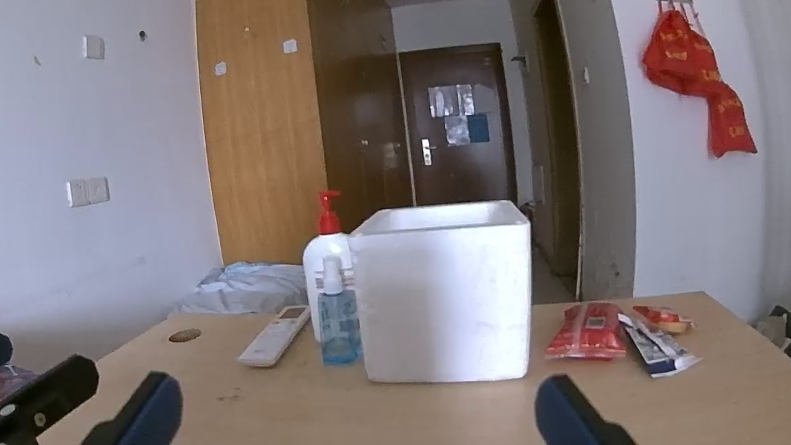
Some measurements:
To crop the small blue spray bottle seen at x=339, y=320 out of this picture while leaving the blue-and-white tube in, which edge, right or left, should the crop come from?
left
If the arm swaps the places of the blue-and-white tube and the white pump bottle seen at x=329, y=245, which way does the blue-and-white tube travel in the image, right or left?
left
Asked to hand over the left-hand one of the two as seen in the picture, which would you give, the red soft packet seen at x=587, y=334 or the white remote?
the white remote
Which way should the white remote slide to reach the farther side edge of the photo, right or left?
right
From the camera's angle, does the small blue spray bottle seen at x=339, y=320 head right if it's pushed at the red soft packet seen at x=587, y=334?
yes
